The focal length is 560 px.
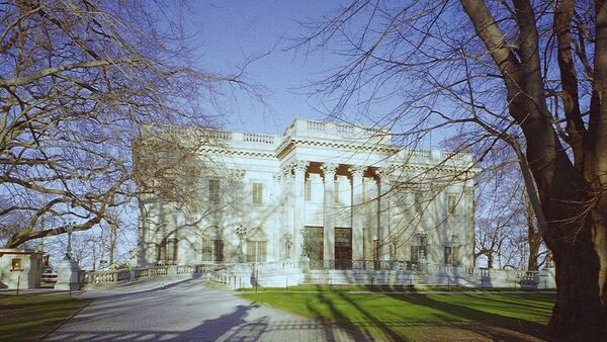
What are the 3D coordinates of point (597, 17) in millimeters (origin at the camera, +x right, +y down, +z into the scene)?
(5101, -2660, 9672)

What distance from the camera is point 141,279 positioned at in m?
37.1

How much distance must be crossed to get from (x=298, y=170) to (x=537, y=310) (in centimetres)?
2689

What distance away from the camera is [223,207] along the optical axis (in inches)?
1911

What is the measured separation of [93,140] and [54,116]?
1.33m

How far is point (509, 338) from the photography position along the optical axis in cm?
1140

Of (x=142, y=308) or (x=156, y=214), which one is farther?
(x=156, y=214)

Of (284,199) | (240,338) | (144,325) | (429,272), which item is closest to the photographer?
(240,338)

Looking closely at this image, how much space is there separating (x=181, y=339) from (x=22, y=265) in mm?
24200

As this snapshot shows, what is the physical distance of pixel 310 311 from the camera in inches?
707

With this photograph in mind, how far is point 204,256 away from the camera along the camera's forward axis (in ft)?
156

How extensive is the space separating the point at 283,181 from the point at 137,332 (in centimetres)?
3673

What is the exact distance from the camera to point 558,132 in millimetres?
11102

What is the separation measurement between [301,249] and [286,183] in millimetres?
7263

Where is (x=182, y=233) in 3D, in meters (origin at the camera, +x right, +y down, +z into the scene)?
(-10.20, 5.25, 47.03)

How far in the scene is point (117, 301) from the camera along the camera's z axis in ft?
75.6

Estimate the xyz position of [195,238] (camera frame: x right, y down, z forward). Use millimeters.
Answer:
(-9148, 5712, 47312)

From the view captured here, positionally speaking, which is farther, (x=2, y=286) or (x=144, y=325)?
(x=2, y=286)

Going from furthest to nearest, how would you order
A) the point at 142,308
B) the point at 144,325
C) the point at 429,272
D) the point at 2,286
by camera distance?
the point at 429,272, the point at 2,286, the point at 142,308, the point at 144,325

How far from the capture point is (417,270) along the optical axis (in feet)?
137

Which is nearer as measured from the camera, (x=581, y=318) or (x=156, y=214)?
(x=581, y=318)

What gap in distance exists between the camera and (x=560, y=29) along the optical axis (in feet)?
31.4

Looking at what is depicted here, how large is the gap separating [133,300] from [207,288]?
798cm
